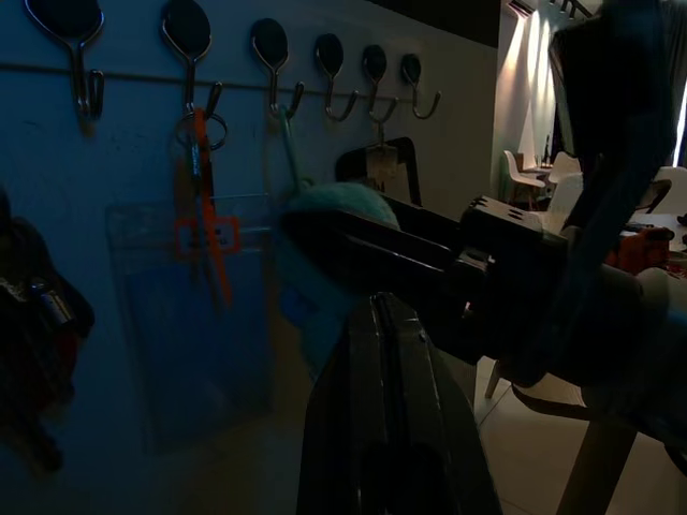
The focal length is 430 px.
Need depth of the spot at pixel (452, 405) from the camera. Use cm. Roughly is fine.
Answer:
~7 cm
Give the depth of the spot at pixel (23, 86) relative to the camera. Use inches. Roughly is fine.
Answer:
~6 in
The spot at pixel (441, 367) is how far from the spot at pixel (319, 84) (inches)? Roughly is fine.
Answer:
~8 in
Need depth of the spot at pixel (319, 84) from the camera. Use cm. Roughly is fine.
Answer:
~24 cm
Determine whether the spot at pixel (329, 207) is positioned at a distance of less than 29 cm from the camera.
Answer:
yep
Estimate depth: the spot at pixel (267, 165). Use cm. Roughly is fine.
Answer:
~22 cm
